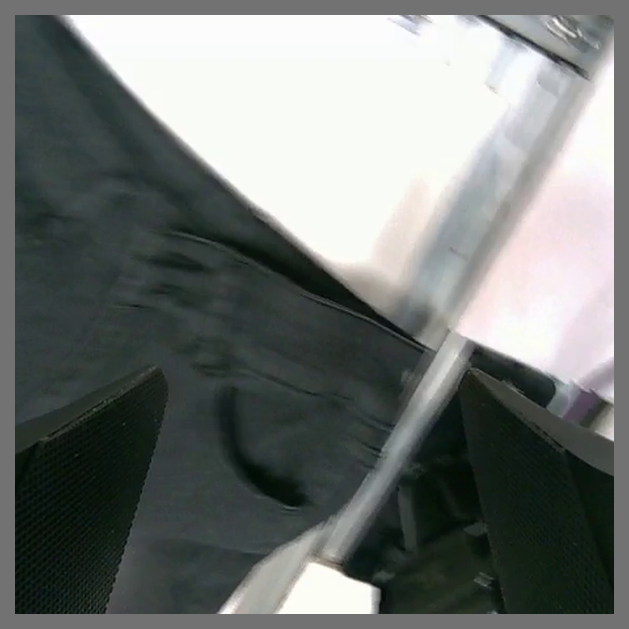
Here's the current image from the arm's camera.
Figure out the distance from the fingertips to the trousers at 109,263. 0.173 m in a straight line.
